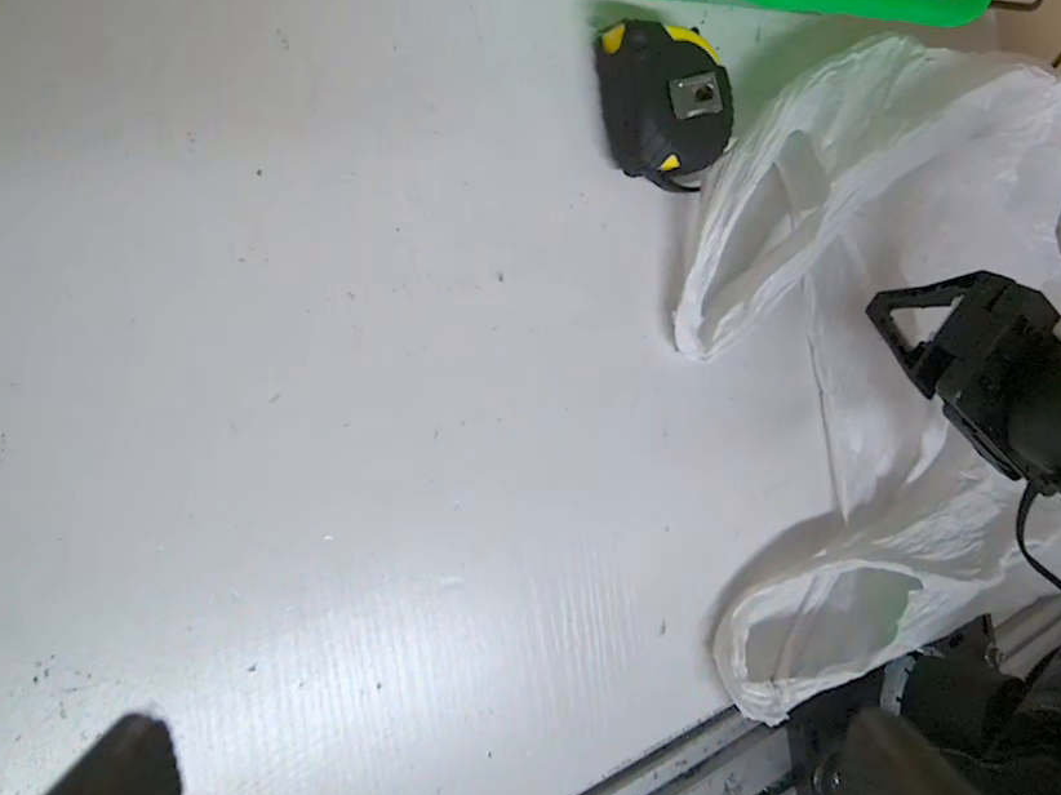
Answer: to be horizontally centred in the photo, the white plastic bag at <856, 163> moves left.
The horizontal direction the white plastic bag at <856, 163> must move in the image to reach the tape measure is left.
